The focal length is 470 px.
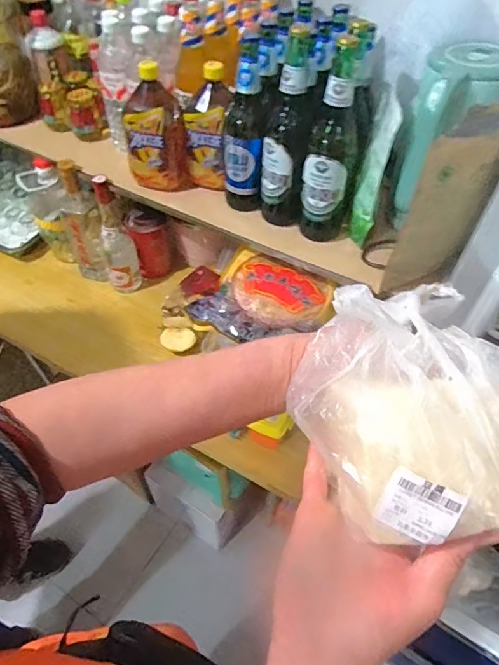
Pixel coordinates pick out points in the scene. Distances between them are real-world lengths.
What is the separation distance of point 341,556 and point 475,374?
13.6 cm

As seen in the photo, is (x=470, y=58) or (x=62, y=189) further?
(x=62, y=189)

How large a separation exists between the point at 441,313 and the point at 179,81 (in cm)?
70.4

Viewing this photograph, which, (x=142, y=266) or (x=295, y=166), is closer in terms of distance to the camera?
(x=295, y=166)

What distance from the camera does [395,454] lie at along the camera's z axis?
0.848 ft

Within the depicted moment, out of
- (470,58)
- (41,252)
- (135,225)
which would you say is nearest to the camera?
(470,58)

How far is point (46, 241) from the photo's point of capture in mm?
1099

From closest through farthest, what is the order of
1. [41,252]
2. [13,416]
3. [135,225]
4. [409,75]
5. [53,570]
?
[13,416], [409,75], [135,225], [41,252], [53,570]

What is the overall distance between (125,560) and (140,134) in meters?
1.206

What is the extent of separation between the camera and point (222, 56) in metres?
0.821

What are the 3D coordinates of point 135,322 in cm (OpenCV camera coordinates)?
(-26.4, -2.2, 108.5)

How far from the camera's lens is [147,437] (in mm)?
351

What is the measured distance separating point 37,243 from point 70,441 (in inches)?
35.84

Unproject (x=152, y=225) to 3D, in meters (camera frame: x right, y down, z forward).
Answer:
(-0.207, -0.227, 1.003)

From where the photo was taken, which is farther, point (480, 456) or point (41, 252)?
point (41, 252)

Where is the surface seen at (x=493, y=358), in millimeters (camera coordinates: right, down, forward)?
(136, 15, 263)

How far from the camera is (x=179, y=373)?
1.181ft

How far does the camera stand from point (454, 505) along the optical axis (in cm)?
24.8

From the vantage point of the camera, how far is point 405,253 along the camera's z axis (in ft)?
2.086

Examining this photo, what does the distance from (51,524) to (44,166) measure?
1.035 m

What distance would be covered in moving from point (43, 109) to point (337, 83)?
2.131 ft

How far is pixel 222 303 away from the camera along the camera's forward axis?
807mm

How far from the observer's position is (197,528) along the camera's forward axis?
55.83 inches
